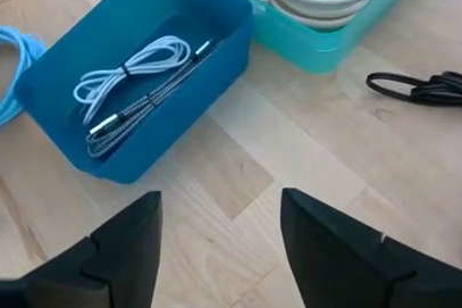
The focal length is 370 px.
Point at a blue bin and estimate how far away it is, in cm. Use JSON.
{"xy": [168, 1], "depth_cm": 37.5}
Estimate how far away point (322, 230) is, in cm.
7.9
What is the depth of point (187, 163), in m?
0.322
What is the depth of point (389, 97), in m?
0.298
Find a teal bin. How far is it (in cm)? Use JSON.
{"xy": [315, 48], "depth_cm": 28.6}
